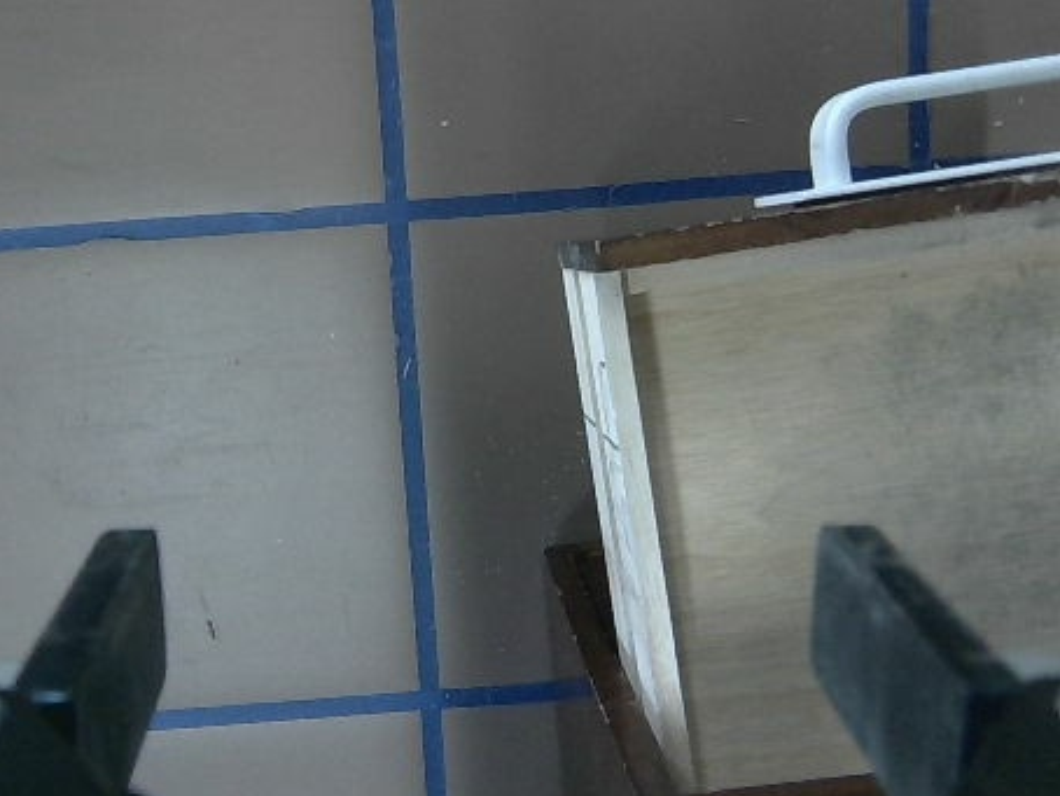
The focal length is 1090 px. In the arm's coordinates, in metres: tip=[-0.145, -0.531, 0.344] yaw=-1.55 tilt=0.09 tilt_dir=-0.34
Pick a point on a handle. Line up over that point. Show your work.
Handle: pixel (1047, 68)
Where the gripper would land: (426, 271)
Offset right in the picture ≈ 0.199 m
Offset up in the picture ≈ 0.079 m
Picture right, in the arm's axes = (cos(yaw), sin(yaw)) = (cos(-1.55), sin(-1.55)) = (0.021, -1.000)
Picture up, in the arm's axes = (-sin(yaw), cos(yaw)) = (1.000, 0.021)
Move = offset right × picture right + offset up × picture up = 0.199 × (0.021, -1.000) + 0.079 × (1.000, 0.021) = (0.083, -0.197) m
Target = tip + move = (-0.145, -0.531) + (0.083, -0.197) = (-0.062, -0.728) m
Distance to move = √(0.083² + (-0.197)²) = 0.214 m
Lined up before moving (within 0.02 m)? 0.214 ≥ 0.02, so no
